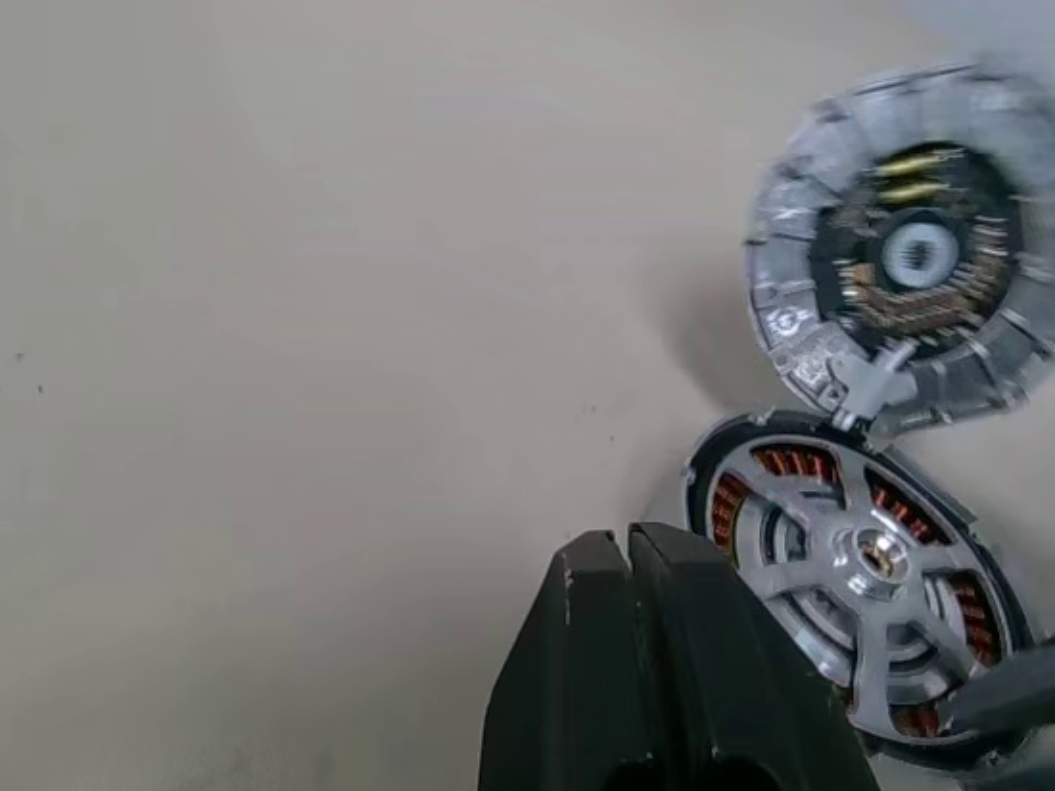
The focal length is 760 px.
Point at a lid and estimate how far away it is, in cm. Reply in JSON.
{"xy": [925, 244], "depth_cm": 18.1}
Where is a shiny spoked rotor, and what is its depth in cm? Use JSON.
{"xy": [866, 565], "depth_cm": 17.1}
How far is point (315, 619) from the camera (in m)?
0.134
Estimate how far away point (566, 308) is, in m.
0.215
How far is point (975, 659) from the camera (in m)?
0.162
